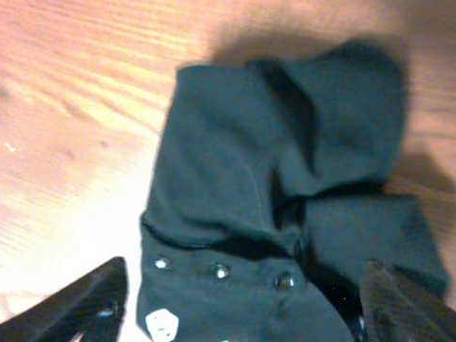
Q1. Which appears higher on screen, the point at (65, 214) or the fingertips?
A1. The point at (65, 214).

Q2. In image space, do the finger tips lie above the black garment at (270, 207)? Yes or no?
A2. No.

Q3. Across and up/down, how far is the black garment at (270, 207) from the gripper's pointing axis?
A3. Right by 0.6 in / down by 1.1 in.

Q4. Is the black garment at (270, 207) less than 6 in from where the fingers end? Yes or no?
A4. Yes.

